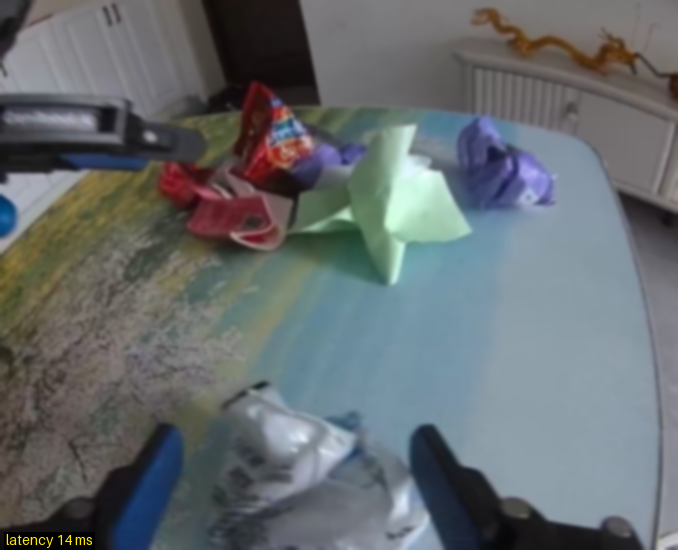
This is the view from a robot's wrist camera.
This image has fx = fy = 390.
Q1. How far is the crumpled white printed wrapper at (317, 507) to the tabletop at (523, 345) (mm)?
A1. approximately 123 mm

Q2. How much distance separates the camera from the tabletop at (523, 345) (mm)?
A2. approximately 166 mm

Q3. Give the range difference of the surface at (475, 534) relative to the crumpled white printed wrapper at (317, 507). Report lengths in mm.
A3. approximately -25 mm

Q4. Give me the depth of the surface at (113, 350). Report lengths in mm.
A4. approximately 192 mm

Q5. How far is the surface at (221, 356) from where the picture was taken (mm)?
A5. approximately 182 mm

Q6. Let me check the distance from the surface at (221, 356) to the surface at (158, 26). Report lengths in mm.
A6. approximately 2442 mm

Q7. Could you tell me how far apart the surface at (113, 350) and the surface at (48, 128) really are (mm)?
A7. approximately 134 mm

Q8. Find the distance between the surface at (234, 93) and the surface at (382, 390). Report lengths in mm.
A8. approximately 2160 mm

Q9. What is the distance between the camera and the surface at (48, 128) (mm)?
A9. approximately 106 mm

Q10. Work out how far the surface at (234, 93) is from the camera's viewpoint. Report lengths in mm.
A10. approximately 1947 mm

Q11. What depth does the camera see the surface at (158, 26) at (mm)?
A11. approximately 1794 mm

